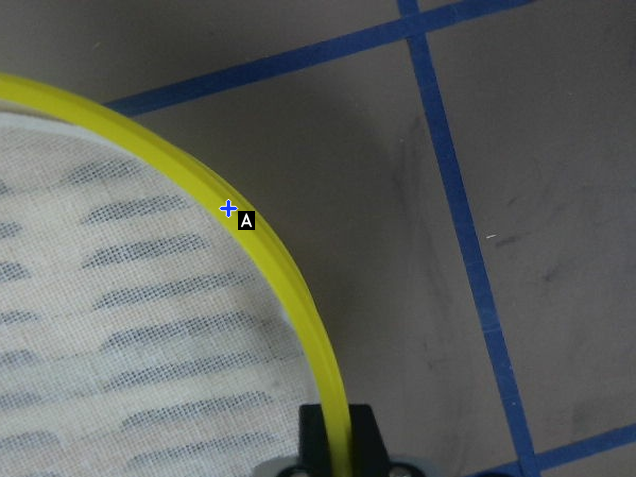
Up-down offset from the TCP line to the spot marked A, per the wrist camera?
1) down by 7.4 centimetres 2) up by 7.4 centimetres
2) up by 7.4 centimetres
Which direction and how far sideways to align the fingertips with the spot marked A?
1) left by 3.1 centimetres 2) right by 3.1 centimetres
1) left by 3.1 centimetres
